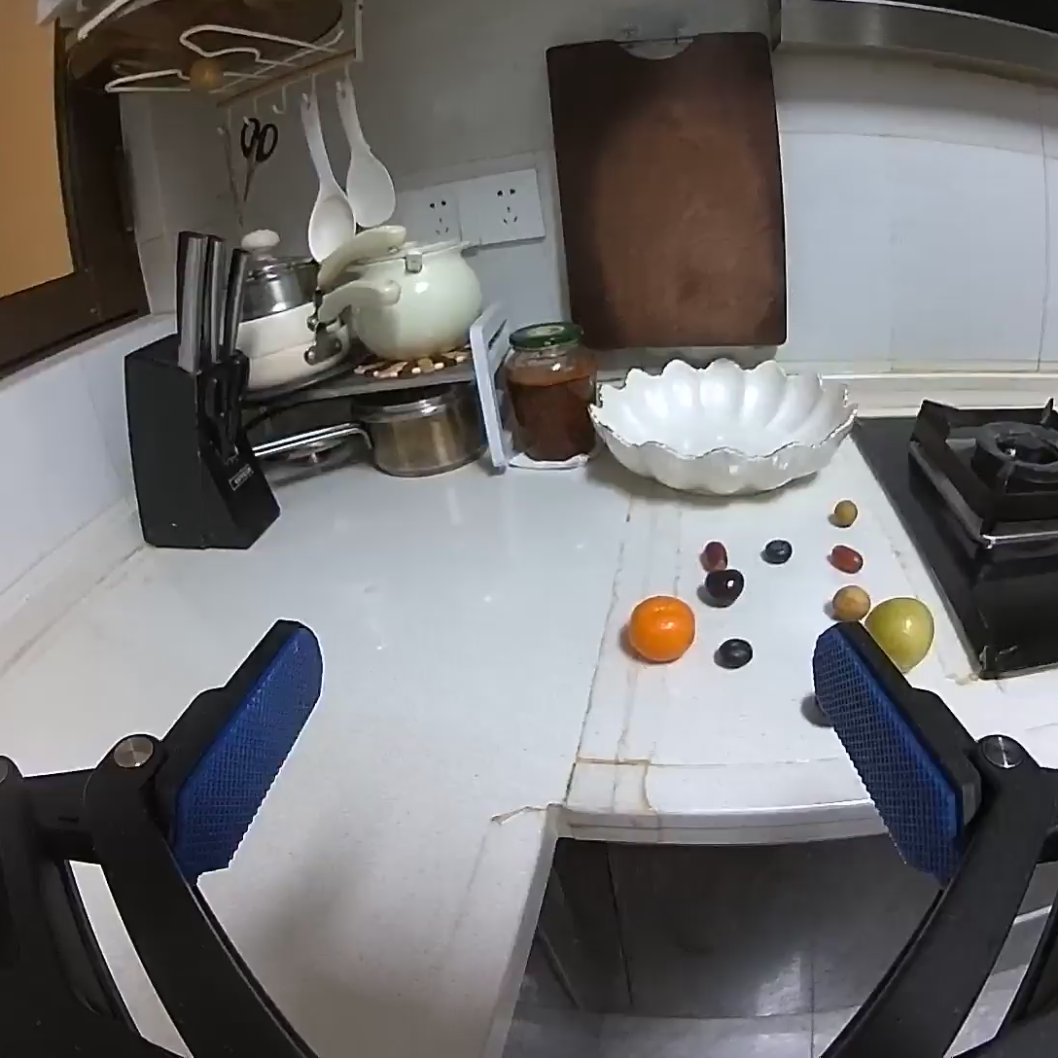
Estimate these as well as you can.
> To shift the view from the knife block at 197,498 toward the jar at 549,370, should the camera pan right or left?
right
> Is it a mistake to think the orange at 662,625 is smaller in real life than the jar?
no
> Would the lens need a longer focus distance for the knife block at 197,498 than for the orange at 662,625?
yes
> False or true: from the camera, it is false that the jar is left of the knife block at 197,498?
true
> Towing the orange at 662,625 and the jar away from the lens together, is the jar the trailing one?
no
> Would the gripper need to open wider for the orange at 662,625 than for the jar?
no
